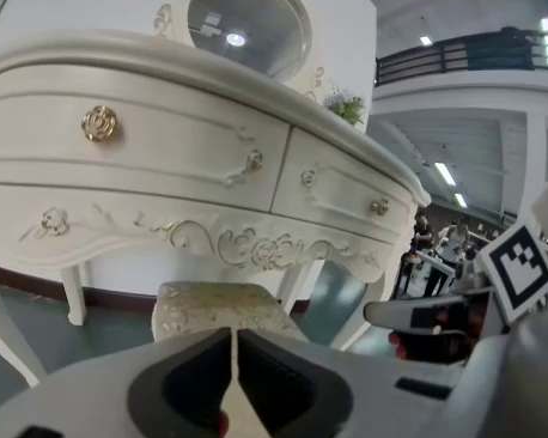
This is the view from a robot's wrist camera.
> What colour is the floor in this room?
Dark green
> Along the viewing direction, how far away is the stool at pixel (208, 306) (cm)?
26.7 centimeters
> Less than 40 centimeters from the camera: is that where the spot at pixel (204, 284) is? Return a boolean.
True
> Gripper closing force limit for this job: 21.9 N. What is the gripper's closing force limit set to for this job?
21.9 N
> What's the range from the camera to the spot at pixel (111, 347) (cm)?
38.3 centimeters
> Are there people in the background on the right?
Yes
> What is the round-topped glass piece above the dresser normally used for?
Looking at your reflection
